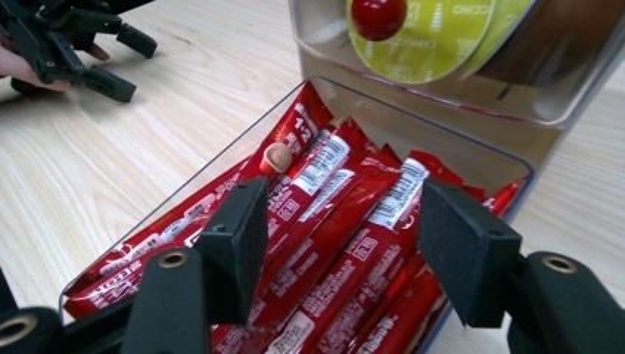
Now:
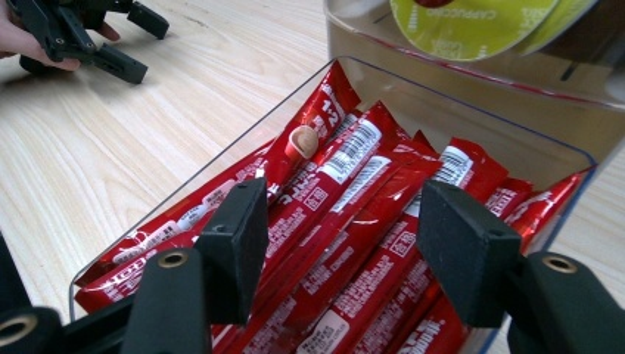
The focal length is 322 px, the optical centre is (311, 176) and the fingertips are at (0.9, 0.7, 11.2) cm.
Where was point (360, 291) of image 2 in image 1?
[325, 292]
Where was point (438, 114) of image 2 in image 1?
[400, 130]
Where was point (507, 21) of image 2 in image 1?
[446, 49]
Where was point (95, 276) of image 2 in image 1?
[82, 287]
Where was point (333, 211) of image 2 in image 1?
[300, 220]
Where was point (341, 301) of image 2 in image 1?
[308, 302]
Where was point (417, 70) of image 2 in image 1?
[380, 89]
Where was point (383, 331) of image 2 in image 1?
[346, 328]
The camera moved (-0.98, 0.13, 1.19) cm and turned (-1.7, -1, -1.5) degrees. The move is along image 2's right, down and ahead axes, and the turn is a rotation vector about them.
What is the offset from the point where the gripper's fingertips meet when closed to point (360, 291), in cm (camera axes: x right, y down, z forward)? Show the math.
Same point in image 1: (325, 292)
Lens distortion: small
Without the rotation = (325, 292) rotated by (1.7, 1, 1.5) degrees = (328, 282)
Disparity in x = 328 - 360 = -32 px
Pixels from centre = 328 - 311 = 17 px
Depth = (focal length · move right - pixels from centre · move ahead) / disparity = (322 · (-0.98) - 17 · 1.19) / (-32) = (-315.56 - 20.23) / (-32) = -335.79 / (-32) = 10.5 cm
Right of the camera = (x - centre x) · depth / focal length = (360 - 311) · 10.5 / 322 = 1.6 cm
Down from the camera = (y - centre y) · depth / focal length = (291 - 176) · 10.5 / 322 = 3.8 cm
Offset = (right, down, depth) - fingertips = (1.6, 3.8, 10.5) - (0.9, 0.7, 11.2) = (0.7, 3.1, -0.7) cm
Would the fingertips close on that exact spot? no
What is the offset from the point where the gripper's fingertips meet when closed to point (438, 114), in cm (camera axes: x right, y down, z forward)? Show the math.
Same point in image 1: (400, 130)
Lens distortion: small
Without the rotation = (400, 130) rotated by (1.7, 1, 1.5) degrees = (408, 122)
Disparity in x = 408 - 438 = -30 px
Pixels from centre = 408 - 311 = 97 px
Depth = (focal length · move right - pixels from centre · move ahead) / disparity = (322 · (-0.98) - 97 · 1.19) / (-30) = (-315.56 - 115.43) / (-30) = -430.99 / (-30) = 14.4 cm
Right of the camera = (x - centre x) · depth / focal length = (438 - 311) · 14.4 / 322 = 5.7 cm
Down from the camera = (y - centre y) · depth / focal length = (114 - 176) · 14.4 / 322 = -2.8 cm
Offset = (right, down, depth) - fingertips = (5.7, -2.8, 14.4) - (0.9, 0.7, 11.2) = (4.8, -3.5, 3.2) cm
Would the fingertips close on that exact spot? no
